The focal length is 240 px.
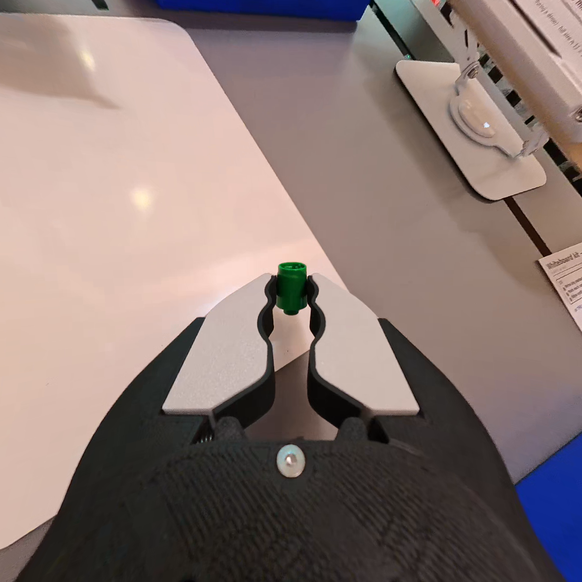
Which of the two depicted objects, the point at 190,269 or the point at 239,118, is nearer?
the point at 190,269

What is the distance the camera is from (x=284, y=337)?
166mm

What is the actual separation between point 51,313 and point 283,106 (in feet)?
0.827

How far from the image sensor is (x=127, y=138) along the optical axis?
17.8 centimetres

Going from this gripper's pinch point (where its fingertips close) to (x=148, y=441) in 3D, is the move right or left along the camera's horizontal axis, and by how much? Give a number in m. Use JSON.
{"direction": "left", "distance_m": 0.033}

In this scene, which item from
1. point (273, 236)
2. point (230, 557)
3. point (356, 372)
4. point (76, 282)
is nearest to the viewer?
point (230, 557)

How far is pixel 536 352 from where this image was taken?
232mm

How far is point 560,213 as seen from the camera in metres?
0.329

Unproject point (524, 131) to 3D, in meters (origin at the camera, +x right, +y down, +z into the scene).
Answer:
(0.355, -0.244, 0.372)

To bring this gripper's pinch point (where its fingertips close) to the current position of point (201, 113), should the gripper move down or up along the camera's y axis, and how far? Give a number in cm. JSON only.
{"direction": "up", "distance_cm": 14.2}

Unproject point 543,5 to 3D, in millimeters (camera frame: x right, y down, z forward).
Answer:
(192, -218, 186)

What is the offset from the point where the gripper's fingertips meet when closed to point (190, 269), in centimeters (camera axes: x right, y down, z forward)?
(-6.7, -0.7, 1.7)

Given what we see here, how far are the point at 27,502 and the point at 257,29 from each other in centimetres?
41.7

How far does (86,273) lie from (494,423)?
30.7 centimetres

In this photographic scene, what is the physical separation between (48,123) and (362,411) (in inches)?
9.95

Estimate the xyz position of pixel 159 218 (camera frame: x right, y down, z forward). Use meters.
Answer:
(-0.090, -0.050, 0.166)

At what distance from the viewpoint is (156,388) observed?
68 millimetres

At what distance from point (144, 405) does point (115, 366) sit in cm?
9.0

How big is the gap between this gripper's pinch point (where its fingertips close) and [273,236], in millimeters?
57

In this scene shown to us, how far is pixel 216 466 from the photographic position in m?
0.049

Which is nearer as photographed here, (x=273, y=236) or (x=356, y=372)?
(x=356, y=372)

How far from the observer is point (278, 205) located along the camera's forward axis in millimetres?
199

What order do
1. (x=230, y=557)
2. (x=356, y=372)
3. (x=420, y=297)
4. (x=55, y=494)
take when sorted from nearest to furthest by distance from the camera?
(x=230, y=557) < (x=356, y=372) < (x=55, y=494) < (x=420, y=297)

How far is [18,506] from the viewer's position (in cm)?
10.6

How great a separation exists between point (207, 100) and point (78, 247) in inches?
6.43

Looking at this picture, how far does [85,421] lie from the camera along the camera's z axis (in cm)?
12.2

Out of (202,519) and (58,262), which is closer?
(202,519)
